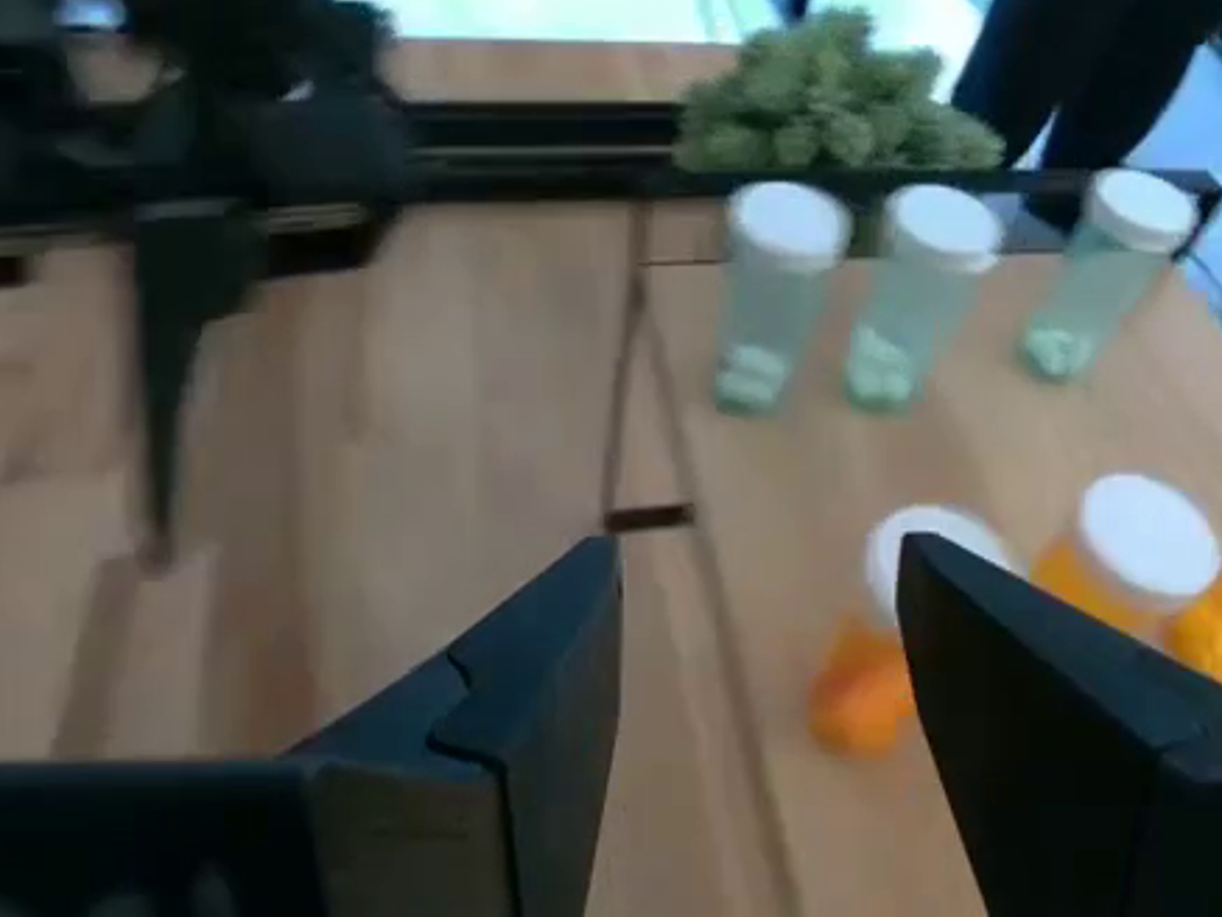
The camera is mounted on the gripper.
As a shutter curtain closes across the frame starting from the left, which is hidden last, the orange bottle at x=859, y=697 or the yellow bottle at x=1133, y=557?
The yellow bottle
To widen the gap between the white cap at x=792, y=222 and the yellow bottle at x=1133, y=557, which way in the picture should the white cap at x=792, y=222 be slid, left or right?
Left
The orange bottle at x=859, y=697 lands on which side, right or left, if the image is flipped top-to-bottom?
Right
Using top-left origin pixel coordinates, which of the orange bottle at x=859, y=697 or the yellow bottle at x=1133, y=557 has the minimum vertical coordinate?
The yellow bottle
